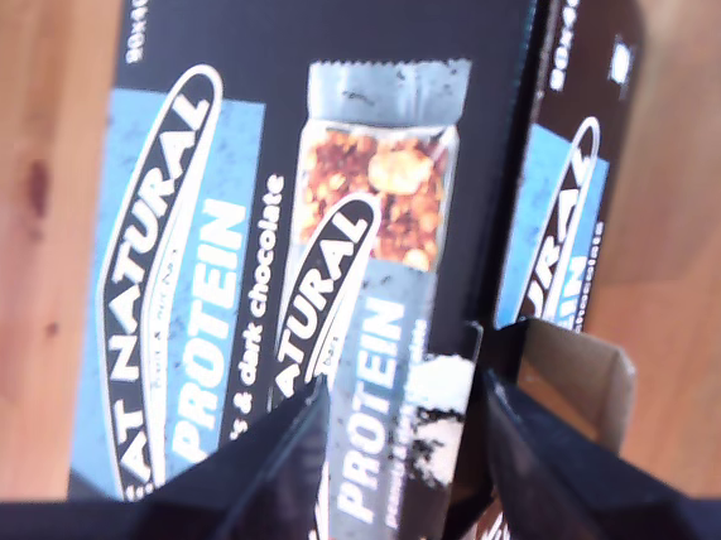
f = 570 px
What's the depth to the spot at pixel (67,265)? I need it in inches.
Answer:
Depth: 14.0 inches.
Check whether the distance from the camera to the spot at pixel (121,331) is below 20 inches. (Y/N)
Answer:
Y.
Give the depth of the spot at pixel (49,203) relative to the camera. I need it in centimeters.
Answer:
About 36.1 centimeters.
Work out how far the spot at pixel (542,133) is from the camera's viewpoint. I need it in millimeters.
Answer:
Its depth is about 125 millimeters.
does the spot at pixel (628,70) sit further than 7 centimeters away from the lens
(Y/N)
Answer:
Y.
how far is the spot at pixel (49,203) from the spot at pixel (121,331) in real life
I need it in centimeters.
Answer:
I get 21.9 centimeters.
